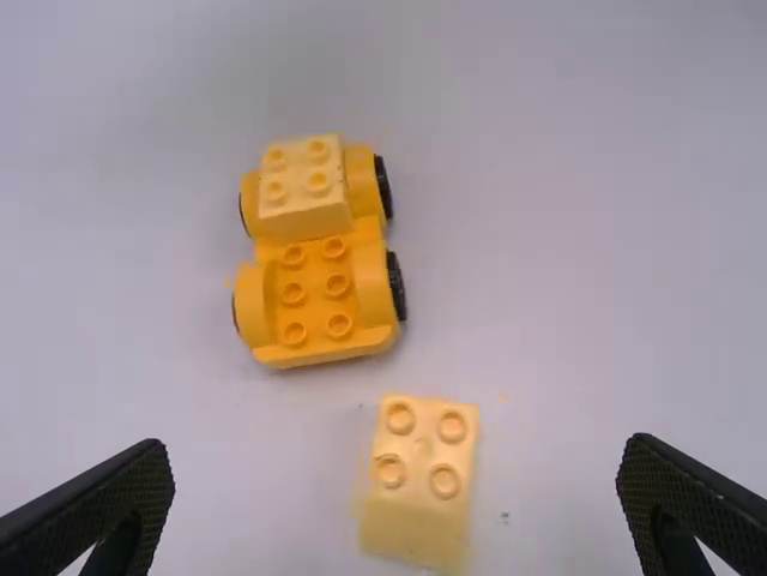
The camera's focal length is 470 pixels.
Could you estimate how far the block seen at (414, 522) is from the fingertips of the gripper? Answer: Distance is 5.3 centimetres.
